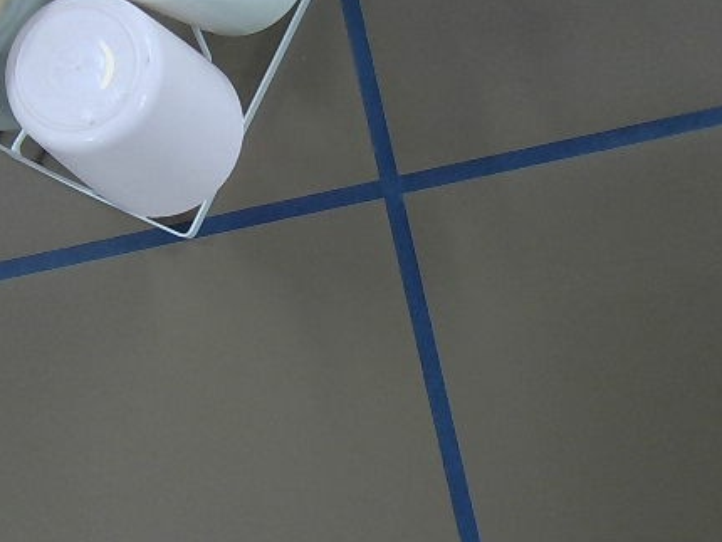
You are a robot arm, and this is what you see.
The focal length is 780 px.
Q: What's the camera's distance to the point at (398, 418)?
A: 41.5 centimeters
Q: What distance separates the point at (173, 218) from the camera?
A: 41.2 centimeters
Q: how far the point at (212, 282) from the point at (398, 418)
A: 12.2 centimeters
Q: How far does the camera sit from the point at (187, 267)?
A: 41.3 centimeters
